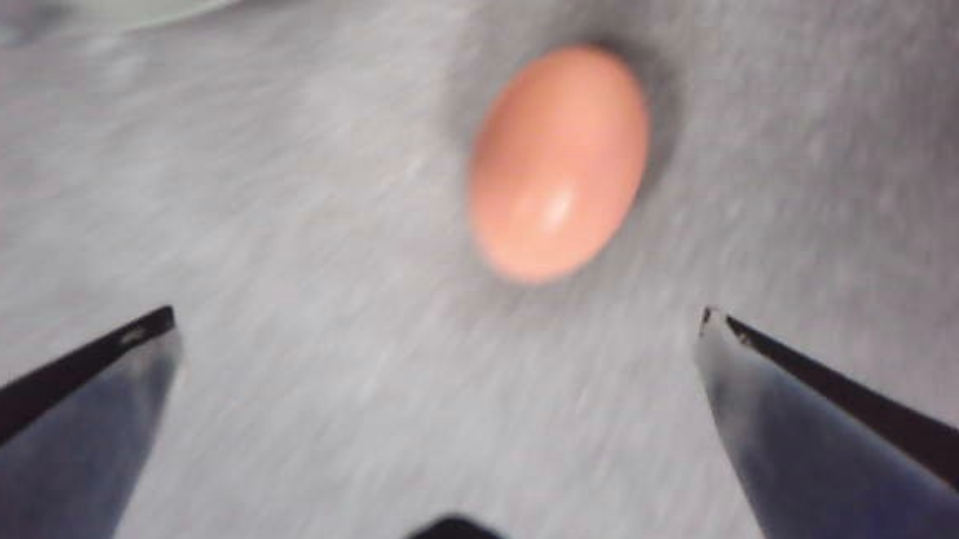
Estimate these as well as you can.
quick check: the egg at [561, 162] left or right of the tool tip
I'd say right.
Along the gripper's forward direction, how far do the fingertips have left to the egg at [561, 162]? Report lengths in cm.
5.1 centimeters ahead.
